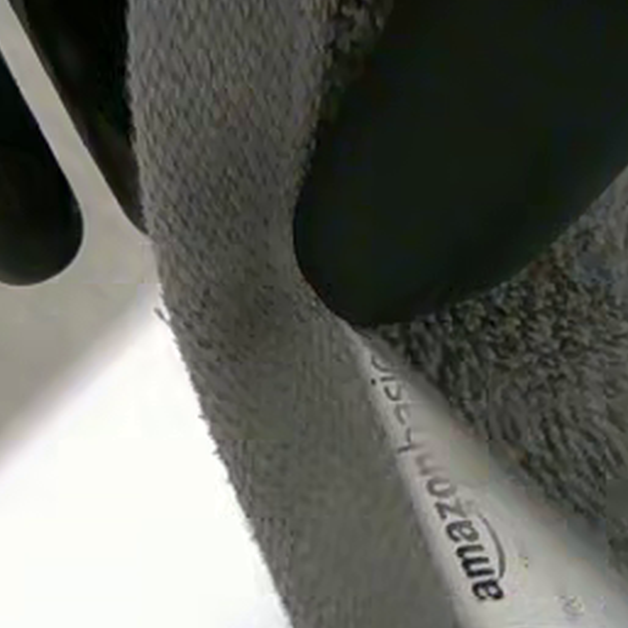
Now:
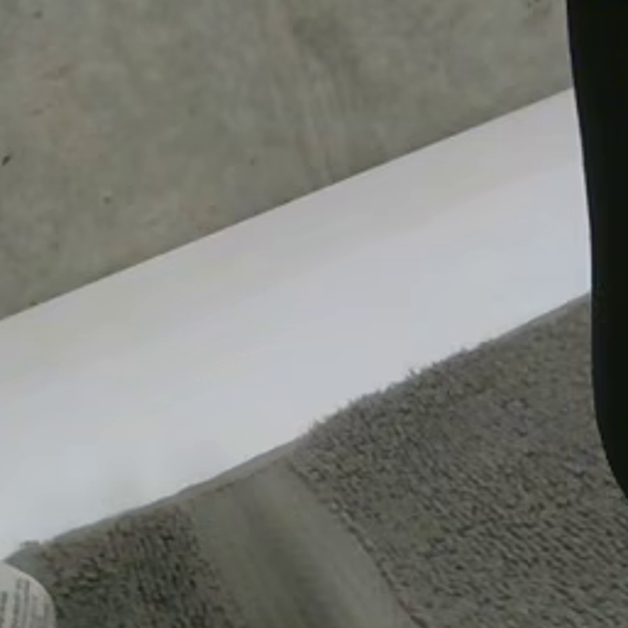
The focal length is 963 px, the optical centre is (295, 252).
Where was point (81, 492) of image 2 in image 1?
[202, 620]
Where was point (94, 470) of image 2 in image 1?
[203, 589]
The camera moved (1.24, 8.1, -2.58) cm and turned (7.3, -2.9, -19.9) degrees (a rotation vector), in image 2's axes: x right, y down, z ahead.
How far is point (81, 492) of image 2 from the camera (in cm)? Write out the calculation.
Match in image 1: (202, 620)
Lens distortion: small
Without the rotation = (202, 620) rotated by (-7.3, 2.9, 19.9) degrees = (99, 714)
Disparity in y = 714 - 492 = 222 px
Pixels from centre = 714 - 252 = 462 px
Depth = (focal length · move down - pixels from centre · move ahead) / disparity = (963 · 8.1 - 462 · (-2.58)) / 222 = (7800.3 - (-1191.96)) / 222 = 8992.26 / 222 = 40.5 cm
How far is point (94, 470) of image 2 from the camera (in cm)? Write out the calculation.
Match in image 1: (203, 589)
Lens distortion: small
Without the rotation = (203, 589) rotated by (-7.3, 2.9, 19.9) degrees = (112, 682)
Disparity in y = 682 - 470 = 212 px
Pixels from centre = 682 - 252 = 430 px
Depth = (focal length · move down - pixels from centre · move ahead) / disparity = (963 · 8.1 - 430 · (-2.58)) / 212 = (7800.3 - (-1109.4)) / 212 = 8909.7 / 212 = 42.0 cm
